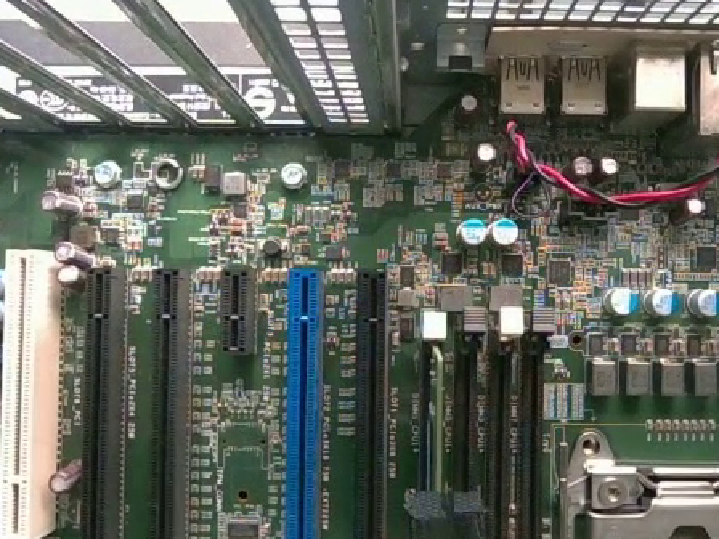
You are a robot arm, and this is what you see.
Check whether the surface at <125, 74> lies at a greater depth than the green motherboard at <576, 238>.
nope
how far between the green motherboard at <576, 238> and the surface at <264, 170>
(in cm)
10.0 centimetres
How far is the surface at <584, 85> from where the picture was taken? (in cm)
17.8 centimetres
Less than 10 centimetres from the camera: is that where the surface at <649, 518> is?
nope
